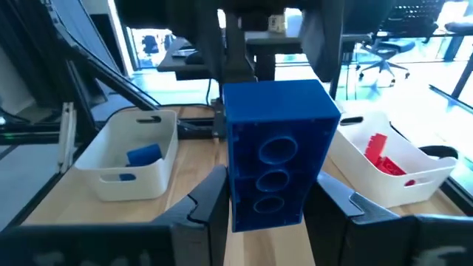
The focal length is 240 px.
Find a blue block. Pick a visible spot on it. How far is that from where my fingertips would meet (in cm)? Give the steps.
Where the fingertips would meet: at (264, 174), depth ~ 10.9 cm
Blue block: at (283, 113), depth ~ 6.5 cm
Forward = object depth - fingertip depth = 6.5 - 10.9 = -4.4 cm
Right of the fingertips ~ 0.1 cm
Down from the fingertips ~ -2.4 cm
Total distance = sqrt(forward**2 + right**2 + down**2) = sqrt((-4.4)**2 + 0.1**2 + (-2.4)**2) = 5.0 cm
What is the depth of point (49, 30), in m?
0.434
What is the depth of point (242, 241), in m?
0.352
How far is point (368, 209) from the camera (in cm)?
6.5
